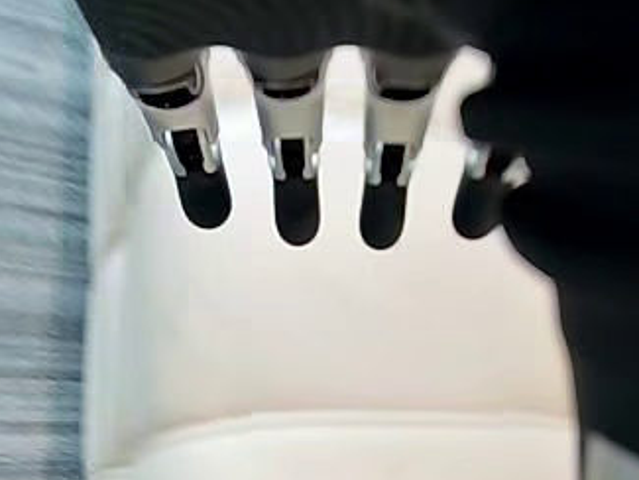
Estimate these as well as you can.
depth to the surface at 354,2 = 8.3 centimeters.
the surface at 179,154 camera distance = 17.0 centimeters.
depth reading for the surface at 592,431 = 6.5 centimeters.
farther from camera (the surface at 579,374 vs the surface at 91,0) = The surface at 91,0.
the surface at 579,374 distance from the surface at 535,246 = 1.6 centimeters.
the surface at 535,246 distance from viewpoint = 6.6 centimeters.
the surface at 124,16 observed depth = 9.4 centimeters.
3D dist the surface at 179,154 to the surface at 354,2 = 9.7 centimeters.
